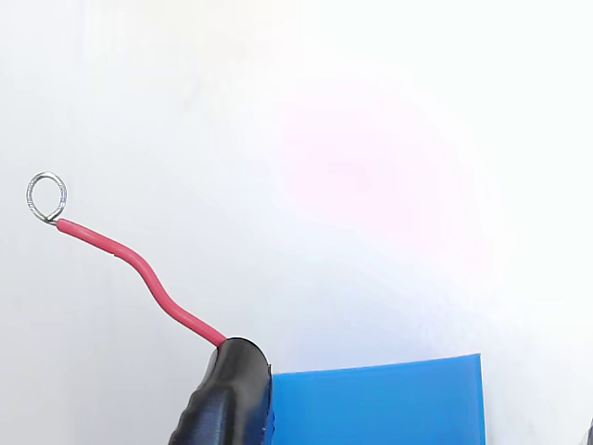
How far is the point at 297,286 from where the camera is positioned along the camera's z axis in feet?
0.68

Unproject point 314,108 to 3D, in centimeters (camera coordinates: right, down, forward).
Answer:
(0.0, -4.2, 22.5)

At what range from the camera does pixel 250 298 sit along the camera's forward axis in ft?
0.68

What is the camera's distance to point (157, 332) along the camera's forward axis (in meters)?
0.21

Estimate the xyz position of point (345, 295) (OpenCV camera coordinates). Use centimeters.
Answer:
(1.0, 2.3, 20.6)

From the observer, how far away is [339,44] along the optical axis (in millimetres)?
229

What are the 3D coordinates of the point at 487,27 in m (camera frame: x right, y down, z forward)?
(0.068, -0.077, 0.231)

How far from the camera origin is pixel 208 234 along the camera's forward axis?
21.3 cm

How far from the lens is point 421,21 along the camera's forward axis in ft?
0.76

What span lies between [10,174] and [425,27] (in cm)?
17.3

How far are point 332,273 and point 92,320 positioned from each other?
86 mm

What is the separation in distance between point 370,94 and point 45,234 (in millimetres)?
131

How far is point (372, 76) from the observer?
8.92 inches

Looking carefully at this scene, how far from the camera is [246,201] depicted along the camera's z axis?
0.21 meters

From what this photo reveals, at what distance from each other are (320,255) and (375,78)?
68mm

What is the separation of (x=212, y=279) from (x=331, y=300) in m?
0.04

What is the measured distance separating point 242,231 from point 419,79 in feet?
0.28

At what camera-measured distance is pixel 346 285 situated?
0.21 m
